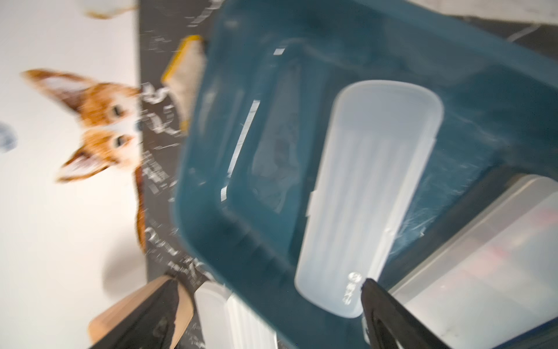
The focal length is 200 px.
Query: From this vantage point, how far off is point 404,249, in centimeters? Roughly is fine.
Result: Approx. 19 cm.
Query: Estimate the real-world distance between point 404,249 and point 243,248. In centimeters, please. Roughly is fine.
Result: Approx. 17 cm.
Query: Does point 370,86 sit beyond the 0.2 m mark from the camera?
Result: No.
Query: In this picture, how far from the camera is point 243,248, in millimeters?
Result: Approx. 230 mm.
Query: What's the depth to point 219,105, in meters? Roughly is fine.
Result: Approx. 0.19 m.
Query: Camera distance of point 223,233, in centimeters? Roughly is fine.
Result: Approx. 23 cm.
